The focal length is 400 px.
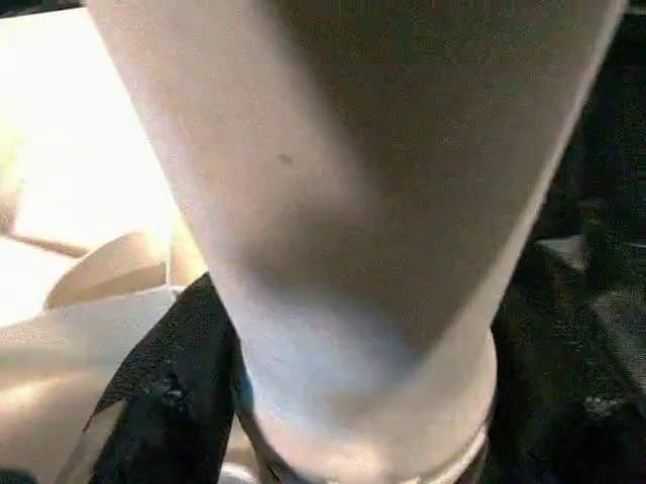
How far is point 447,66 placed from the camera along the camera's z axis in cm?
3.6

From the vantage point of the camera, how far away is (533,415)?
0.07 metres

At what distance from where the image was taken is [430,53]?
0.115ft

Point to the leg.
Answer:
(354, 221)

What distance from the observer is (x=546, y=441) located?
6.5 cm
